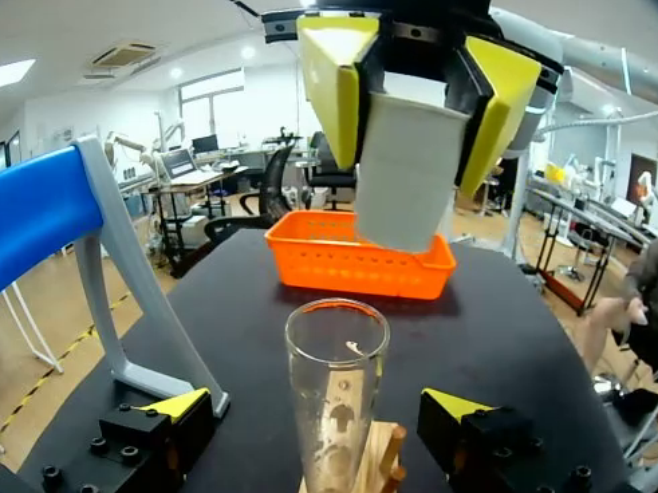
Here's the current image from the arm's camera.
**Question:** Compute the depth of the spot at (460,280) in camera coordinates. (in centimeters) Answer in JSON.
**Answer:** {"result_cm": 48.9}

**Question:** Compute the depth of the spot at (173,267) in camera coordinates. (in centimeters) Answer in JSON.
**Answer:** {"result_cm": 206.9}

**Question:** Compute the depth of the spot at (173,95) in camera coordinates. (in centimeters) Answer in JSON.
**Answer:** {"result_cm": 513.4}

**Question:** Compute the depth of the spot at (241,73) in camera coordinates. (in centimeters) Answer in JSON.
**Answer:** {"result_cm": 479.4}

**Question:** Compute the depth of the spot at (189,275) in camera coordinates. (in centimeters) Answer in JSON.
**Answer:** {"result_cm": 49.7}

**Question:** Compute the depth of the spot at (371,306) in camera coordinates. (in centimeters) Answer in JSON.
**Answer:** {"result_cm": 41.4}

